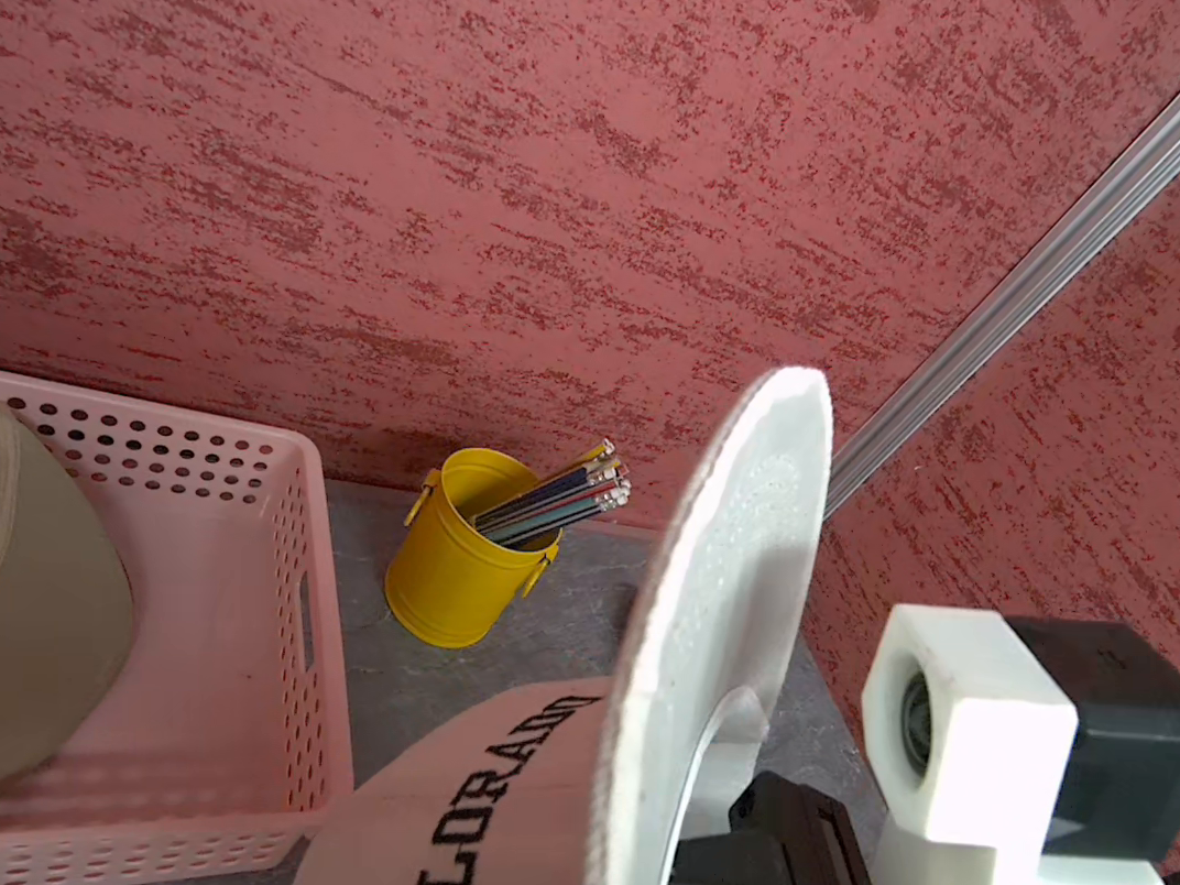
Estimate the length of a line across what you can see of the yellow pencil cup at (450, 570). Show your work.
True size ≈ 14.5 cm
Opposite edges: (407, 628), (528, 468)
Size in pixels = sqrt((528 - 407)^2 + (628 - 468)^2) = 201 px
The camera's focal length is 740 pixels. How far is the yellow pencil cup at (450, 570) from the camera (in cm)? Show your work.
Distance = focal length * true size / size in pixels = 740 * 14.5 / 201 = 53.4 cm
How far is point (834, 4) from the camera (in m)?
0.47
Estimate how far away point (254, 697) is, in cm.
46.4
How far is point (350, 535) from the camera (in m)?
0.58
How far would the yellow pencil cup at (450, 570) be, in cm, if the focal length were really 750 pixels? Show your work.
Distance = focal length * true size / size in pixels = 750 * 14.5 / 201 = 54.1 cm
